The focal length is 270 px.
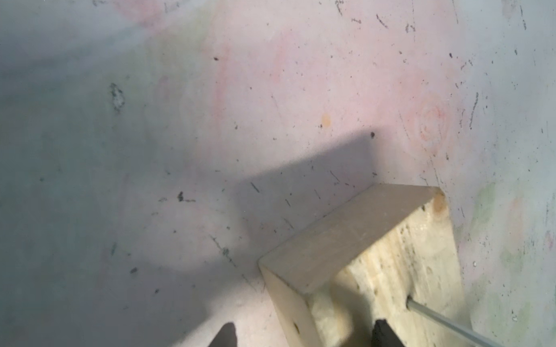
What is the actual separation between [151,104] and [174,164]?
0.020 metres

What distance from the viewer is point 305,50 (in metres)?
0.121

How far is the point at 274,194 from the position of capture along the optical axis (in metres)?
0.116

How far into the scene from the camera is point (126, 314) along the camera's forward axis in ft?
0.307

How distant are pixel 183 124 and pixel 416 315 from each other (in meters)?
0.111

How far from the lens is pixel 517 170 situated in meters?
0.231

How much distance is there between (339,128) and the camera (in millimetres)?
131

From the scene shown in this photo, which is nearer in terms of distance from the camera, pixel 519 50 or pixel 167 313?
pixel 167 313

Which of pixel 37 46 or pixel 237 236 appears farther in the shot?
pixel 237 236

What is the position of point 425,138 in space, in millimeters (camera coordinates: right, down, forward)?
(95, -21, 164)

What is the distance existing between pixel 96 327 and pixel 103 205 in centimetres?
3.6

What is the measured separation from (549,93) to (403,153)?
0.252m

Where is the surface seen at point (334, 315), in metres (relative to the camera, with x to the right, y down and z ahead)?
(0.018, 0.042, 0.083)

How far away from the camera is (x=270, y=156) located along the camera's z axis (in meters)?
0.115

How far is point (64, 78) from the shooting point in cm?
8.5

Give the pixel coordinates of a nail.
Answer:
[480,341]

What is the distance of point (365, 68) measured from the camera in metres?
0.138

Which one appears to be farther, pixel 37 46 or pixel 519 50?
pixel 519 50
